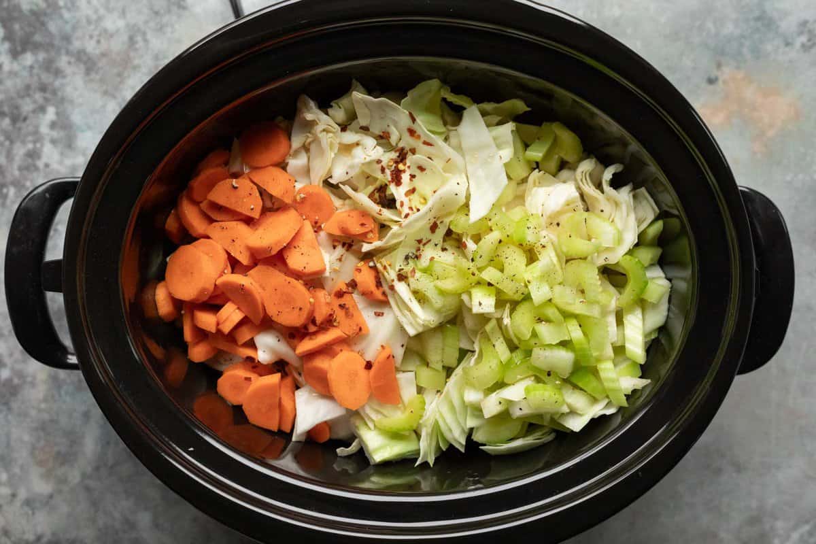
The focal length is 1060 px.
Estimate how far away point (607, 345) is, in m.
0.551
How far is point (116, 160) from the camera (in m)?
0.509
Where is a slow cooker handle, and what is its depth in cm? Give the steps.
Location: (767, 279)
Edge pixels: (767, 361), (768, 198)
Size in pixels = √((768 − 767)² + (361 − 198)²) = 163 px
Actual size ≈ 8.2 cm
Distance from the camera = focal length × actual size / size in pixels = 1060 × 8.2 / 163 = 53.3 cm
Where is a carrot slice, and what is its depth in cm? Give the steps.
Location: (282, 296)
Edge pixels: (256, 266), (306, 321)
Size in pixels = √((306 − 256)² + (321 − 266)²) = 74 px
Actual size ≈ 3.9 cm
Distance from the camera = focal length × actual size / size in pixels = 1060 × 3.9 / 74 = 55.9 cm
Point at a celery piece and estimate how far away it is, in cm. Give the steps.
Location: (632, 281)
Edge pixels: (629, 306), (634, 257)
Size in pixels = √((634 − 629)² + (306 − 257)²) = 49 px
Actual size ≈ 2.6 cm
Distance from the camera = focal length × actual size / size in pixels = 1060 × 2.6 / 49 = 56.2 cm
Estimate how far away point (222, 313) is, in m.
0.554
